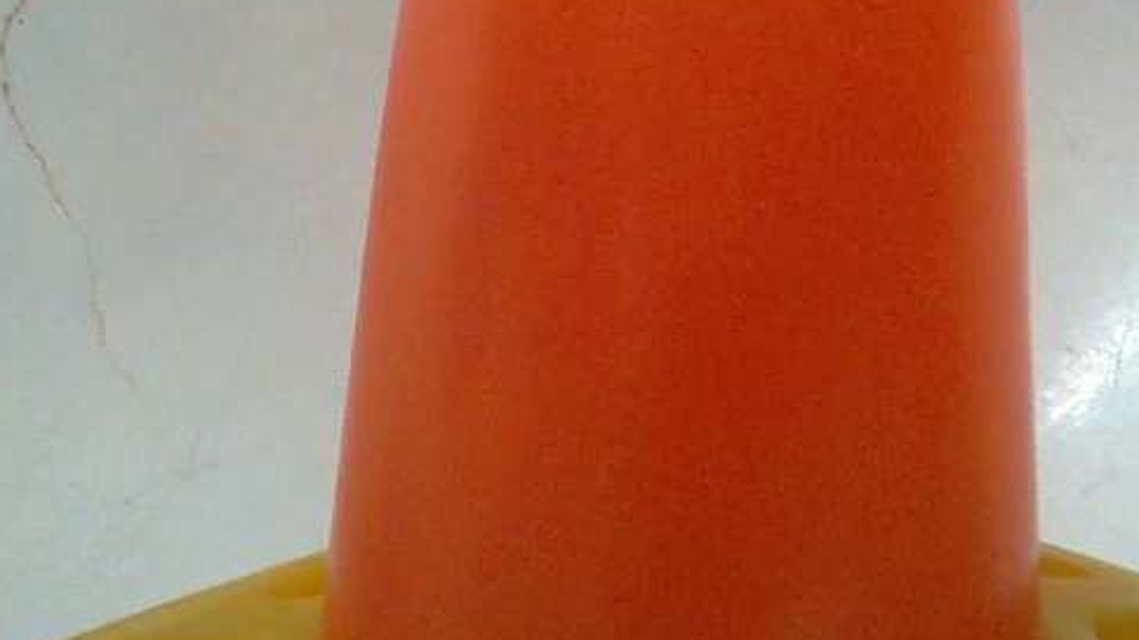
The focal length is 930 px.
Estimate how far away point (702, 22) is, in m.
0.06
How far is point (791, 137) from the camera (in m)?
0.06
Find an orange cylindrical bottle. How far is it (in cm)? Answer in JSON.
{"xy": [685, 521], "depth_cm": 5.4}
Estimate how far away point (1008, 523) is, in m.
0.06
